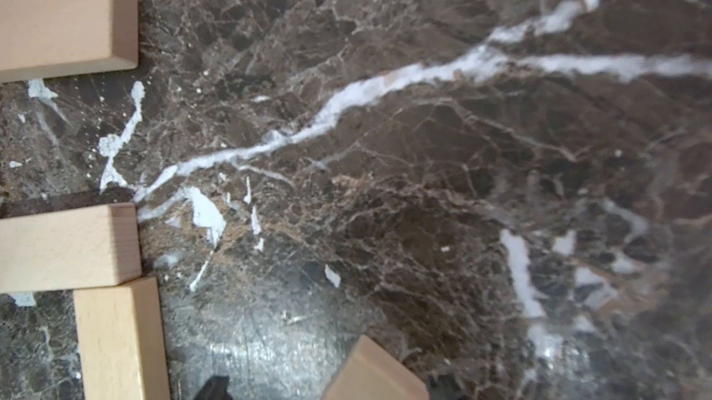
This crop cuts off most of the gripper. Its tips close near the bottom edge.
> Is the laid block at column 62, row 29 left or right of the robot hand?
left
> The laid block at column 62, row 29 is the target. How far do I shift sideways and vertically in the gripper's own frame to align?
10.4 cm to the left, 7.4 cm up
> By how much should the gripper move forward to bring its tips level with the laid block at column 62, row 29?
9.1 cm
